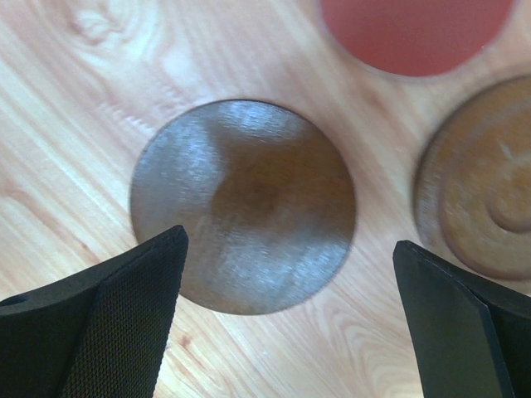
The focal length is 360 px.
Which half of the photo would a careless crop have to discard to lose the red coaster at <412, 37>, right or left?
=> right
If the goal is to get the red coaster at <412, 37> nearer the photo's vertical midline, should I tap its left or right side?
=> right
